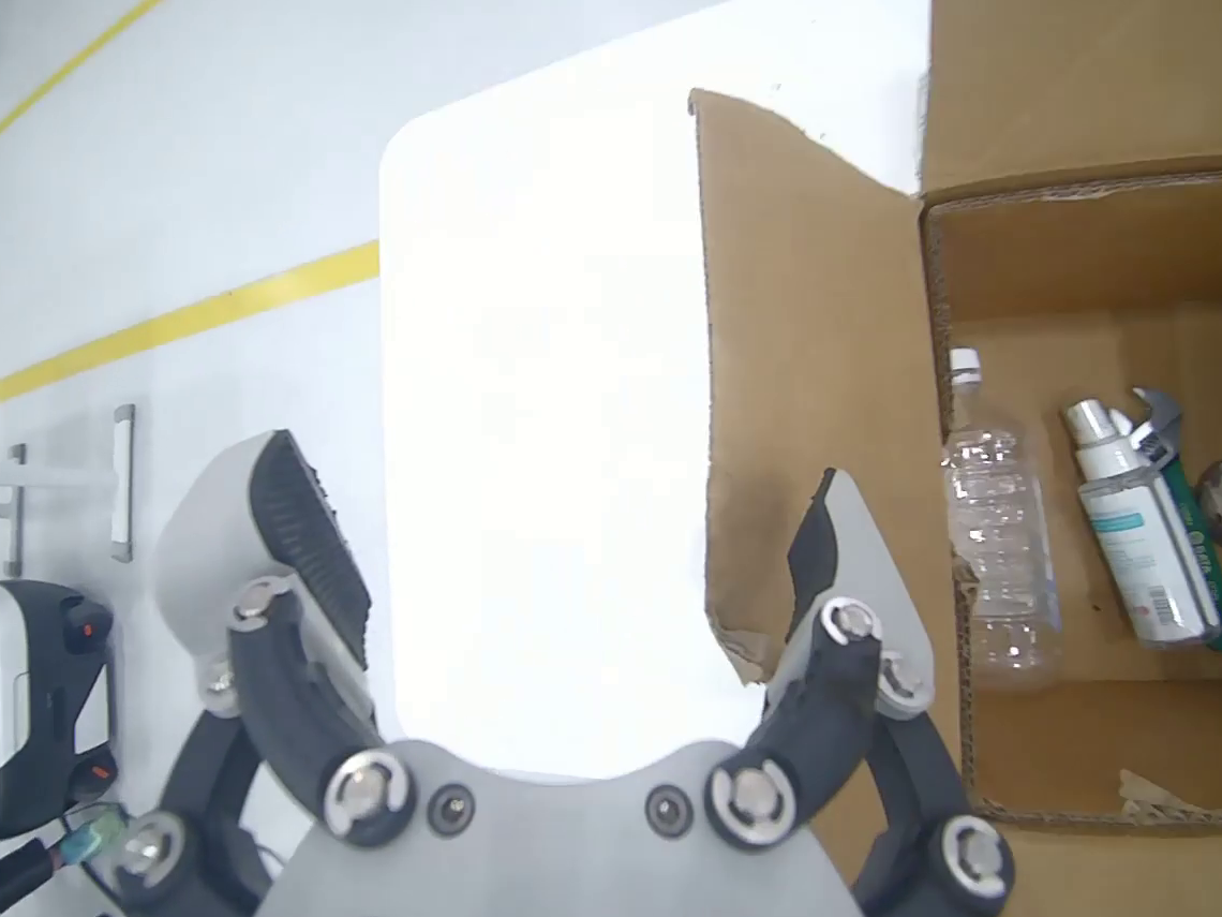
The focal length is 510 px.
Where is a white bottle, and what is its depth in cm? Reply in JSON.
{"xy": [996, 516], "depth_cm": 27.7}
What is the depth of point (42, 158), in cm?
179.4
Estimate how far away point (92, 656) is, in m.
1.38
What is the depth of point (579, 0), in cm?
107.3
